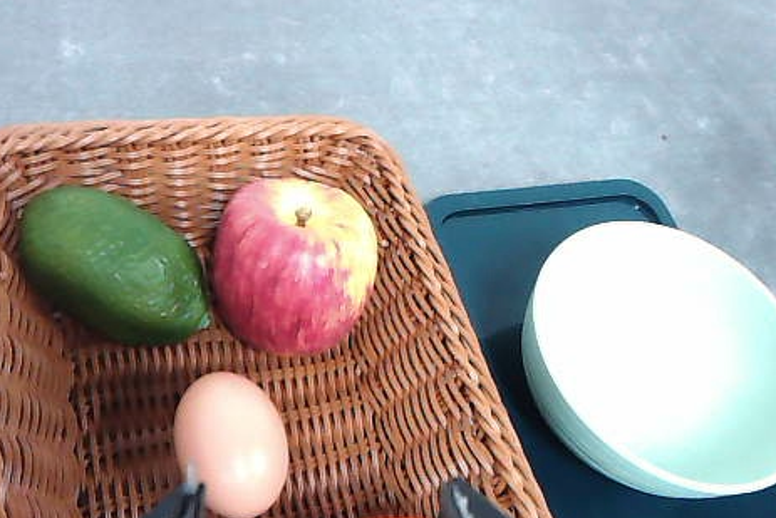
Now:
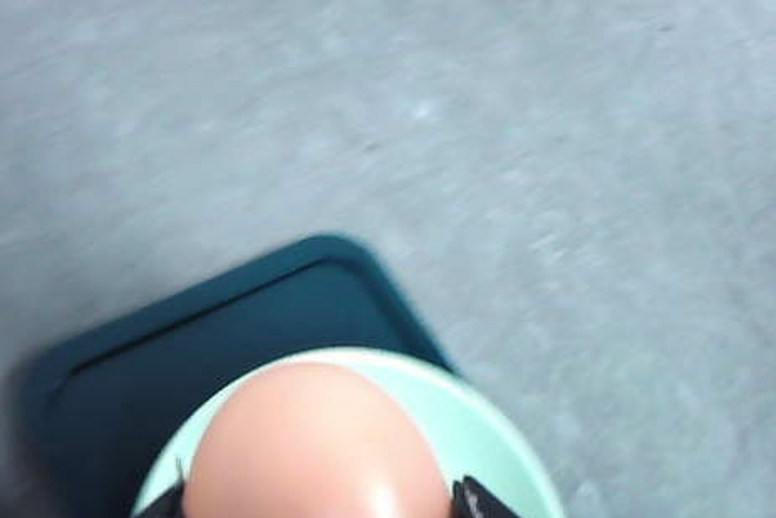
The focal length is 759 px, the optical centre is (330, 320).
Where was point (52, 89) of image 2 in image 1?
[446, 40]
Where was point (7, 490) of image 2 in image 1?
hidden
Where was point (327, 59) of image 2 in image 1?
[636, 70]
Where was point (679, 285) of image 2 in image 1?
out of view
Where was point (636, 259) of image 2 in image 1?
out of view
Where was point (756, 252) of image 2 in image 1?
out of view
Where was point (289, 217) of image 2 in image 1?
[600, 164]
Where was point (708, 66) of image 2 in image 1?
out of view
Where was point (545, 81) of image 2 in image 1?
out of view
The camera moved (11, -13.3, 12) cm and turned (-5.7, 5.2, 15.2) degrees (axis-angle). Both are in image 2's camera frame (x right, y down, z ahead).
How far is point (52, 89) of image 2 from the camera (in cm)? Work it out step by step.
In image 1: (446, 40)
Lens distortion: small
Corrected for the turn = (446, 40) rotated by (5.7, -5.2, -15.2) degrees = (290, -59)
Shift in x = 290 - 52 = 238 px
Pixels from centre = 290 - 330 = -40 px
Depth = (focal length * move right - pixels from centre * move ahead) / shift = (759 * 11 - (-40) * 12) / 238 = (8349 - (-480)) / 238 = 8829 / 238 = 37.1 cm
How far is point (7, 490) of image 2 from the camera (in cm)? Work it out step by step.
In image 1: hidden, so can't triangulate
Depth by eye ≈ 28.0 cm
